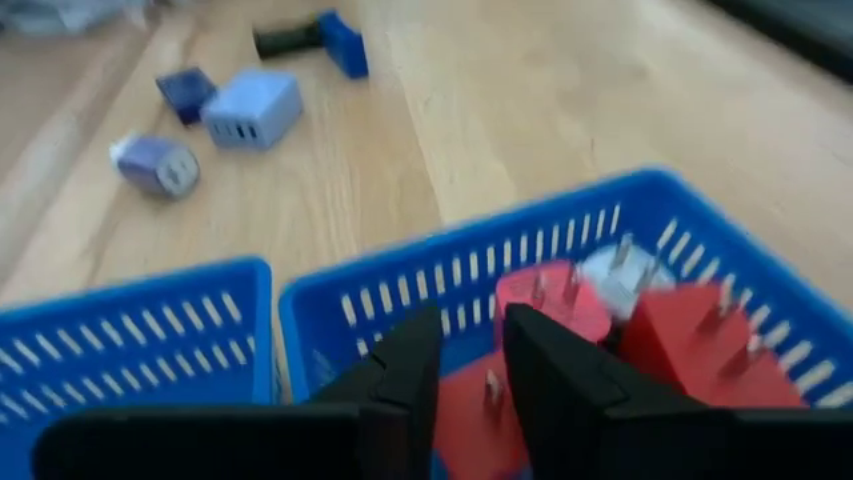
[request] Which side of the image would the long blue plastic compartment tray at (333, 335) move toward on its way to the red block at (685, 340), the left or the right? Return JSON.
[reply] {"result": "right"}
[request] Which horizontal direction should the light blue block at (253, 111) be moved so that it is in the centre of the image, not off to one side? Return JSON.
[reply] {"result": "right"}
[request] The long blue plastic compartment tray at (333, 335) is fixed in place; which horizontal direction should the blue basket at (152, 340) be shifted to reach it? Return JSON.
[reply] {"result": "right"}
